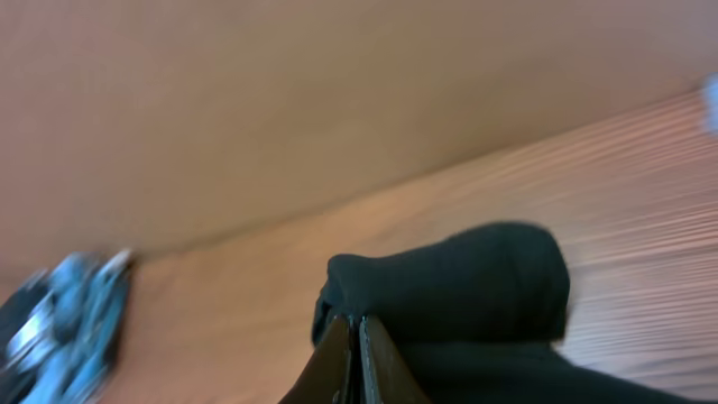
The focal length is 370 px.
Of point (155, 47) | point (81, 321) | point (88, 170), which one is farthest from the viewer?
point (81, 321)

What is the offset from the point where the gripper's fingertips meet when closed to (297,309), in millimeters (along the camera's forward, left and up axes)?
(401, 79, -113)

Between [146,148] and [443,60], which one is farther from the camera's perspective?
[146,148]

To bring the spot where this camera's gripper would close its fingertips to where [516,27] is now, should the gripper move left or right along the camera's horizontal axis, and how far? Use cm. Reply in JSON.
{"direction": "right", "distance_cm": 14.2}

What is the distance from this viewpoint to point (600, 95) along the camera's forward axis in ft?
1.274

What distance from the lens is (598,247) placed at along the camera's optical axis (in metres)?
0.361

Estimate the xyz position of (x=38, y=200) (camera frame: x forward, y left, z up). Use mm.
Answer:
(527, 464, 1)

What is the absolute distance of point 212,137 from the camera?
1.399 ft

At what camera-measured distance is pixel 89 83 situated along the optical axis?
0.353 metres

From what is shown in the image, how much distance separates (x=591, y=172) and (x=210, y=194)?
1.612 ft

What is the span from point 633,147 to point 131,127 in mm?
555

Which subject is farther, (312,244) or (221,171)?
(312,244)

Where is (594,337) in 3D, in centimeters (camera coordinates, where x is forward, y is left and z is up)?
(32.9, -21.7, -12.4)

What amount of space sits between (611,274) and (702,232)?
0.083 m

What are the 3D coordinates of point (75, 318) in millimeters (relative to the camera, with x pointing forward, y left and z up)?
(599, 466, -196)

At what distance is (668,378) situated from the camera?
29.3 cm

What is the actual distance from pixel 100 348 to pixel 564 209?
2.347ft

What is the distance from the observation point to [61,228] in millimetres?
605

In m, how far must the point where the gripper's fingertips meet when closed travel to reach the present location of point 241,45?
0.307

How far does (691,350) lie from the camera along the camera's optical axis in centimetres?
29.4

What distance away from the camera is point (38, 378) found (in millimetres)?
559

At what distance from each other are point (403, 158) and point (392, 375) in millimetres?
422

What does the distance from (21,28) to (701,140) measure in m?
0.636

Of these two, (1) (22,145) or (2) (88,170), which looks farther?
(2) (88,170)

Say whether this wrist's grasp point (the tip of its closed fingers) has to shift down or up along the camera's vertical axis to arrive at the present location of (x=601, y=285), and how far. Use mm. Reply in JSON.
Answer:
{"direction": "down", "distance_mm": 46}

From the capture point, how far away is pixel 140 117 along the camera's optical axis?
1.293 feet

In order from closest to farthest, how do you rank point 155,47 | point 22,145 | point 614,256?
point 155,47 < point 614,256 < point 22,145
